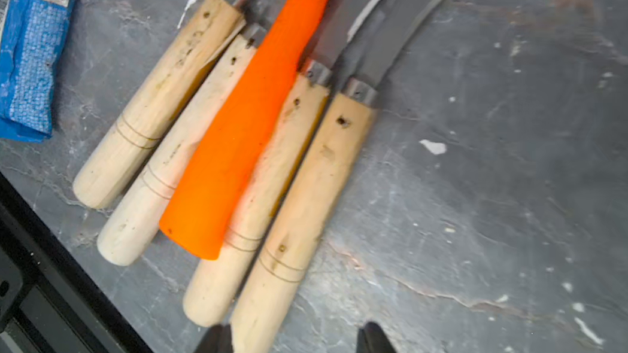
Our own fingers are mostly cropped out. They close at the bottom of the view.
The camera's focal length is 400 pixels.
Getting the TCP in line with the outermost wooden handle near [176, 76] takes 6.1 cm to the left and 1.5 cm up.
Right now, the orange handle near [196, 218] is 9.5 cm from the gripper tips.
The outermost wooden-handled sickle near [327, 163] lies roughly 9.3 cm from the fingertips.
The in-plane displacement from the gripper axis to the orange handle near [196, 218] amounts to 4.5 cm to the left and 2.9 cm down.
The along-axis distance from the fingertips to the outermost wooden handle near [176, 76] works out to 12.4 cm.
